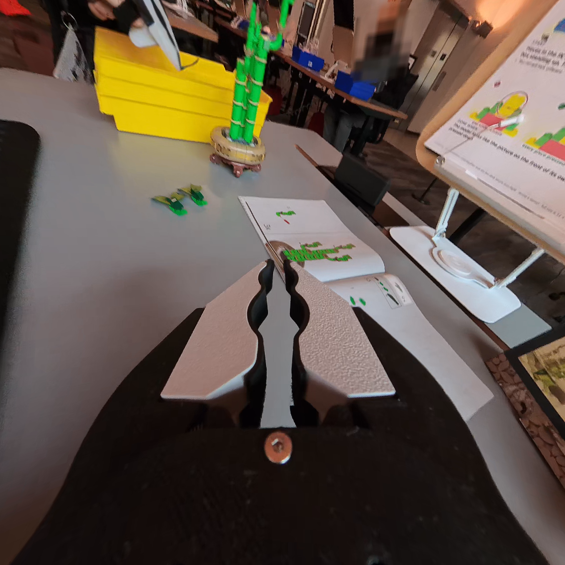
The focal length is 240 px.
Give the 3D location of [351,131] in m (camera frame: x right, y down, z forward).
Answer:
(0.732, -1.604, 2.526)

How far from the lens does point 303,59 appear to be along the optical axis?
2.365 metres

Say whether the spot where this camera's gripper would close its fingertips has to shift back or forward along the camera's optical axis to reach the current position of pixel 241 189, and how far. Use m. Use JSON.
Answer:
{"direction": "forward", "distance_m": 0.256}

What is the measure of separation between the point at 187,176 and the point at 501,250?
340.9 centimetres

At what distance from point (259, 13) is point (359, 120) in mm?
2578

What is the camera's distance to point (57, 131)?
0.359 metres

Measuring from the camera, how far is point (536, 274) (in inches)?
96.21

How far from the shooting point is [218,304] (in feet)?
0.319

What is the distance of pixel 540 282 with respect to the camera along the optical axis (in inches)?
91.87

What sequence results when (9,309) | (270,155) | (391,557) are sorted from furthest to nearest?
1. (270,155)
2. (9,309)
3. (391,557)

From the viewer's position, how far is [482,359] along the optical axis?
30.3 cm

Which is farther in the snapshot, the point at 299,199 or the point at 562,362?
the point at 299,199

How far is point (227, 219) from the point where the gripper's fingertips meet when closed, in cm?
21.5

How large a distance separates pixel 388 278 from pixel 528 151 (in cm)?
22.6

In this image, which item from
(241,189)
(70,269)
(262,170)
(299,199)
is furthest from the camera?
(262,170)

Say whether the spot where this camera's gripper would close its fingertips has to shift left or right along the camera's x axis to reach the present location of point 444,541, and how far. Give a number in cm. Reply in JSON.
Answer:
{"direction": "right", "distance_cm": 2.8}

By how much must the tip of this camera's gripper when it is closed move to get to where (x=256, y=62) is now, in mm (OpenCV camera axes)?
(-36, -304, 189)

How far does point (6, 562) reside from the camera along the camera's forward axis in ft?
0.365

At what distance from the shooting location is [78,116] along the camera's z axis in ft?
1.340

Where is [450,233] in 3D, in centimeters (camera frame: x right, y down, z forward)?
(178.6, -51.9, 252.7)

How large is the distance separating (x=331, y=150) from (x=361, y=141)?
190.3 cm

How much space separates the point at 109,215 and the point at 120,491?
0.312m

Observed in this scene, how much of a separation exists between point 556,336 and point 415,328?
12.5cm

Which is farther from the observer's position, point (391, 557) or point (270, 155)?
point (270, 155)

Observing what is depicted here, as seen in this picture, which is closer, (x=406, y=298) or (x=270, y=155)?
(x=406, y=298)

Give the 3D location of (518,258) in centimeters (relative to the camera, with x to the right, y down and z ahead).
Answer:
(260.6, -26.5, 261.5)

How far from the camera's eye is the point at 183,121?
442mm
